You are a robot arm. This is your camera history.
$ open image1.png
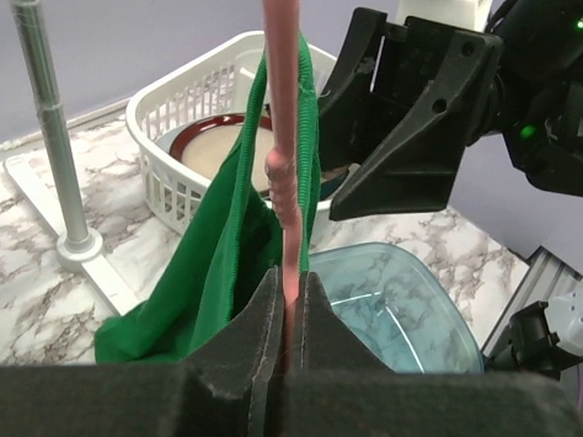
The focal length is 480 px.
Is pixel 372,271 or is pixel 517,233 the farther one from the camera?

Pixel 517,233

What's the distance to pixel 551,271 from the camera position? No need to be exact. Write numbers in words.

Eighty-six centimetres

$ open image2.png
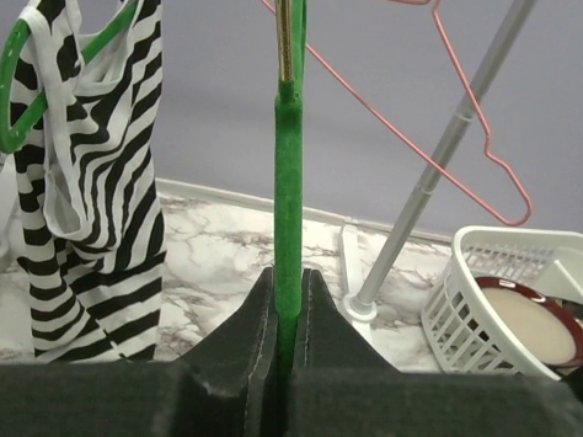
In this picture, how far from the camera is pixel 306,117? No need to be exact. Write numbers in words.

Eighty centimetres

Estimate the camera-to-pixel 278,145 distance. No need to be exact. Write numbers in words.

Eleven centimetres

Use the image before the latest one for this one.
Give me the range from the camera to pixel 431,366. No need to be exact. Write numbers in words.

Sixty-four centimetres

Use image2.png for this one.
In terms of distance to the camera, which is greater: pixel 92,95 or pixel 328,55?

Pixel 328,55

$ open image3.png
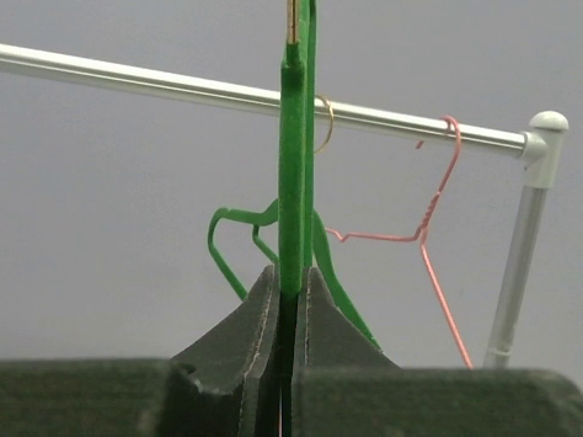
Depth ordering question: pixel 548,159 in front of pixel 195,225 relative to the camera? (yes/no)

Yes

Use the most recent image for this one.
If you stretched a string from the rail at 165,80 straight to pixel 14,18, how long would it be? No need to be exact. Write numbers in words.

Thirty-two centimetres

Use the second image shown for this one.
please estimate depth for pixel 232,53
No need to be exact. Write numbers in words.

Seventy-two centimetres

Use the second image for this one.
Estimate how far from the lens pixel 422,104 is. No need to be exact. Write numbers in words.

Seventy-nine centimetres

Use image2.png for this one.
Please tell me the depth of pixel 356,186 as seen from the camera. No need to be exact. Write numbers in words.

Ninety centimetres

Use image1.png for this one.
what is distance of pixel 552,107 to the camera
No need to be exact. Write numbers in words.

Thirty-four centimetres

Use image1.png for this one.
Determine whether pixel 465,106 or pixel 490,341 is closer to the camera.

Pixel 465,106

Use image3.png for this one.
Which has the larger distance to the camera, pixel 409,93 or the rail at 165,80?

Pixel 409,93

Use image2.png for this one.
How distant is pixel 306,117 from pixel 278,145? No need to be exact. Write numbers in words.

Seventy centimetres

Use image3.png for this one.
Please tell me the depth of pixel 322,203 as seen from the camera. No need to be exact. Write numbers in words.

Sixty-five centimetres

